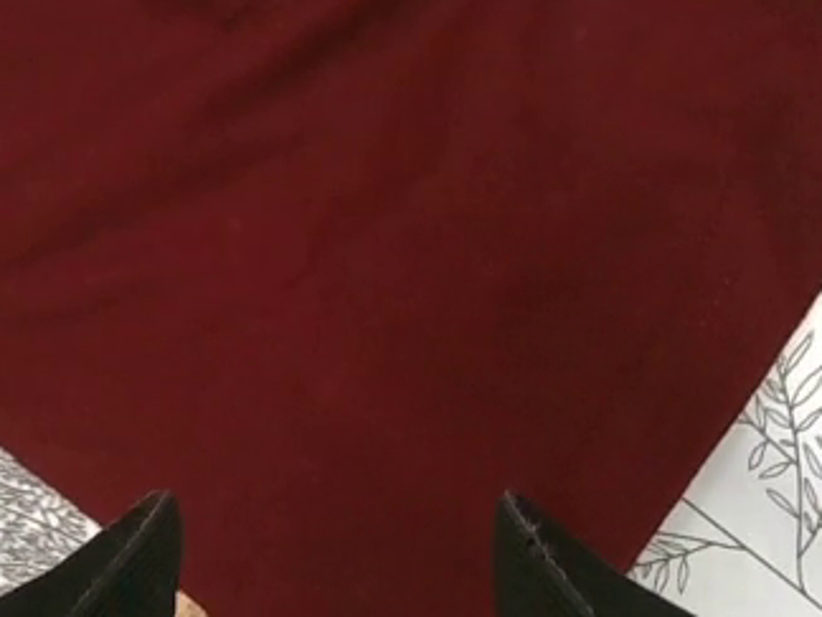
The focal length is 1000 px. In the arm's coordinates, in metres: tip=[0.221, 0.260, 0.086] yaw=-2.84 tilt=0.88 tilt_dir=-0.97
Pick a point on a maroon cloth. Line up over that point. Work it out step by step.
Maroon cloth: at (333, 153)
Going straight down, the gripper lands at: (448, 462)
Gap right in the image ≈ -0.024 m
Gap up in the image ≈ 0.066 m
Image right, in the arm's axes = (cos(yaw), sin(yaw)) = (cos(-2.84), sin(-2.84)) = (-0.955, -0.297)
Image up, in the arm's axes = (-sin(yaw), cos(yaw)) = (0.297, -0.955)
Move = gap right * image right + gap up * image up = -0.024 * (-0.955, -0.297) + 0.066 * (0.297, -0.955) = (0.043, -0.056) m
Goal = tip + move = (0.221, 0.260) + (0.043, -0.056) = (0.264, 0.204) m
Distance to move = sqrt(0.043^2 + (-0.056)^2) = 0.071 m
Lined up before moving (within 0.02 m)? 0.071 >= 0.02, so no
